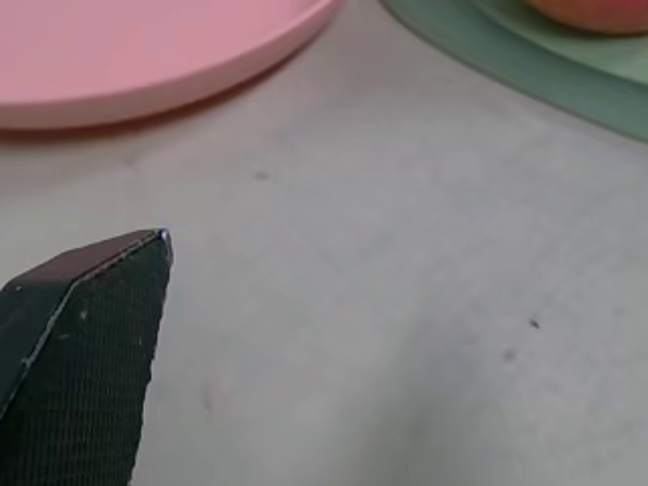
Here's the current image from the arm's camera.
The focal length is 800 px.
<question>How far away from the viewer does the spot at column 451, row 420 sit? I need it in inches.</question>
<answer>6.7 in or so.</answer>
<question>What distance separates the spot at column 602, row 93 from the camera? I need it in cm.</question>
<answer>It's roughly 22.6 cm from the lens.</answer>
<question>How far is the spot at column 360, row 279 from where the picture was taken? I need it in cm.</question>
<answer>19.3 cm.</answer>
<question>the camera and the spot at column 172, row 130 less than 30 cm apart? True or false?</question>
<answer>True.</answer>
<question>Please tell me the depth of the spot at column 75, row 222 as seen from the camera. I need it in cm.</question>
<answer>Approximately 20.9 cm.</answer>
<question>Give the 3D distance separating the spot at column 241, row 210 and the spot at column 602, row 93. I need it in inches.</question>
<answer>The distance is about 4.3 in.</answer>
